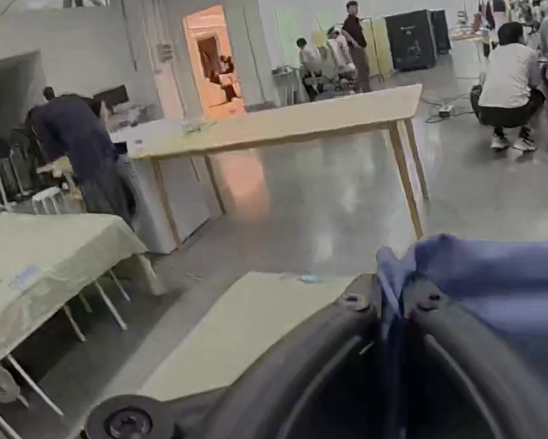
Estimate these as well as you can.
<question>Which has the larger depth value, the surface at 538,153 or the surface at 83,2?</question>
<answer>The surface at 83,2</answer>
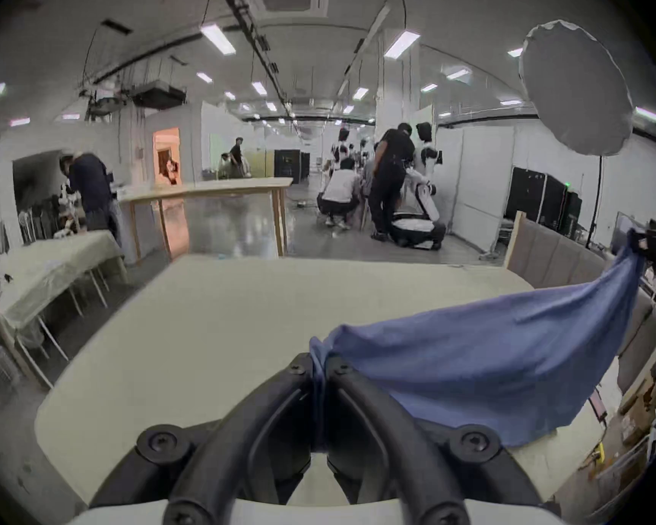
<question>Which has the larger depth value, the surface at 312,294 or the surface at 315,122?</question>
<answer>The surface at 315,122</answer>
